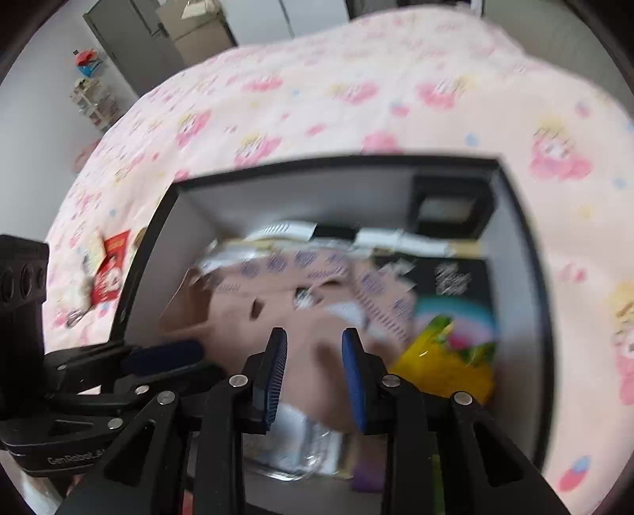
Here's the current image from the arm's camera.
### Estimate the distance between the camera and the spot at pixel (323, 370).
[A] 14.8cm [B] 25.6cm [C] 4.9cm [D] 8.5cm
[A]

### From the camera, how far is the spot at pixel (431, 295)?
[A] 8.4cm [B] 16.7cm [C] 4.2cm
[B]

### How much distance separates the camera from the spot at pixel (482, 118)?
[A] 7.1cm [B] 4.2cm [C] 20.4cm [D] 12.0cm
[C]

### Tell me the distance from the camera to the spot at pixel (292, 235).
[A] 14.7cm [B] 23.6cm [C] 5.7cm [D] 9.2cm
[B]

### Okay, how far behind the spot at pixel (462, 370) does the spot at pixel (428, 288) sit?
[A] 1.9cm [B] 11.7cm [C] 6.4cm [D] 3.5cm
[C]

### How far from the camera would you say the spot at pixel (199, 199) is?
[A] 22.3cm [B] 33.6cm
[A]

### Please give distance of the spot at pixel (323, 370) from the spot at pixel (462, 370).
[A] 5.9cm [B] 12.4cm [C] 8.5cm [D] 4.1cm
[C]

